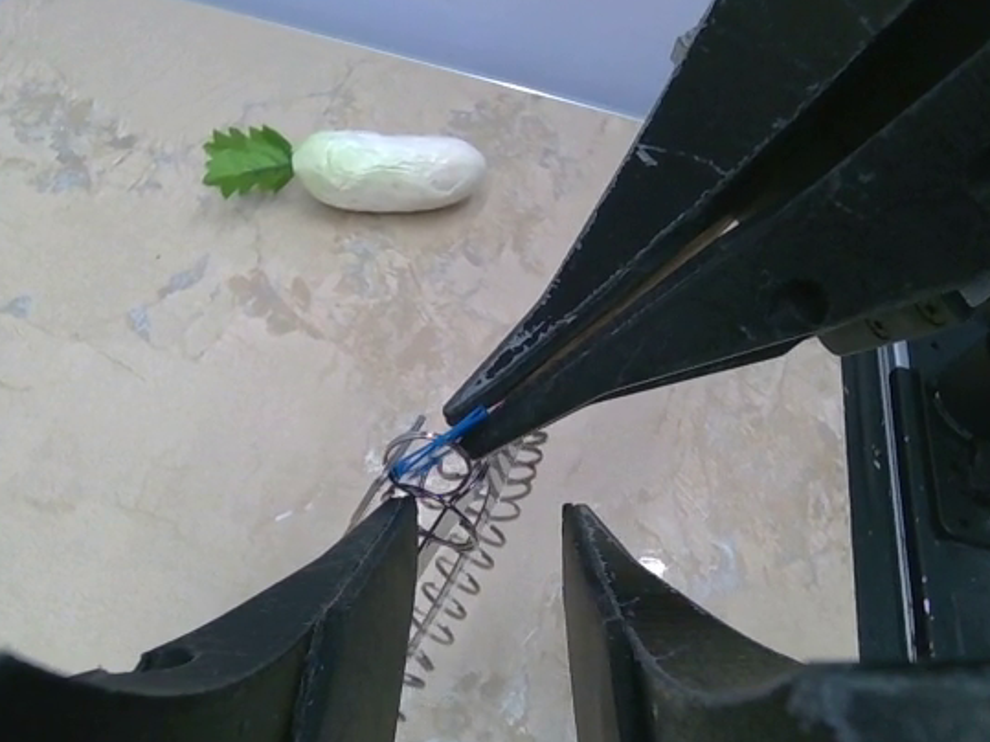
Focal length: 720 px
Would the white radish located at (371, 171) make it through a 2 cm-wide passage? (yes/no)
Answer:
No
